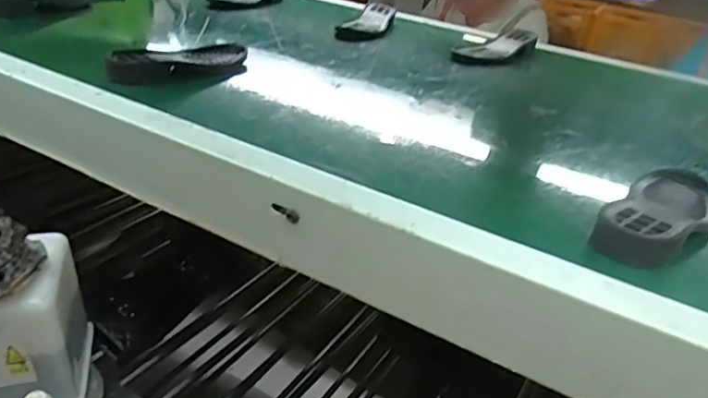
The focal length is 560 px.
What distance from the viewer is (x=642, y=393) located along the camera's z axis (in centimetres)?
35.6

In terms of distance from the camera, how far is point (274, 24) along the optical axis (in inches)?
40.38

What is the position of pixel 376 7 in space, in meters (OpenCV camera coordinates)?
(0.046, -0.381, 1.147)

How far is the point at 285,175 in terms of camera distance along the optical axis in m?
0.482

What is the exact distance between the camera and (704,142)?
27.35 inches

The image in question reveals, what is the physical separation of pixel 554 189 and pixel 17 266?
0.522 m

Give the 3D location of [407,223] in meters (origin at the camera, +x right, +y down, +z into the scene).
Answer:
(0.040, 0.019, 0.416)

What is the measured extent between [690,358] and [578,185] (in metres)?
0.236

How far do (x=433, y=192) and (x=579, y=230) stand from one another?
12.8cm

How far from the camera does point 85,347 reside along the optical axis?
68.0 centimetres

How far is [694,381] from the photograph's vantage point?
33.3cm

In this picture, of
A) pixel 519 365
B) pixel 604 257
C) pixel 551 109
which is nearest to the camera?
pixel 519 365

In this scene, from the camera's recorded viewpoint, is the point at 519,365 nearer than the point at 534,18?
Yes

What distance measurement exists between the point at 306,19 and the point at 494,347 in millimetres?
851

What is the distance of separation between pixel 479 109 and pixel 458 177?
226 millimetres

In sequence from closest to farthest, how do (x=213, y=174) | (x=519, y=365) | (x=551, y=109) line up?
(x=519, y=365) → (x=213, y=174) → (x=551, y=109)

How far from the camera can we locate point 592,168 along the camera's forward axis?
586 millimetres

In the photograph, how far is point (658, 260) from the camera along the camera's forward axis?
42.7 cm

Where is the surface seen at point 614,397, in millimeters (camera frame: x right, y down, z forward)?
(174, 133, 370)

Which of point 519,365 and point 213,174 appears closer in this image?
point 519,365

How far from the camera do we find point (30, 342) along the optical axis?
55.4 cm

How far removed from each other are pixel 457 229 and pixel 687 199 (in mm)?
253

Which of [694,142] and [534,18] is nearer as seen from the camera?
[694,142]
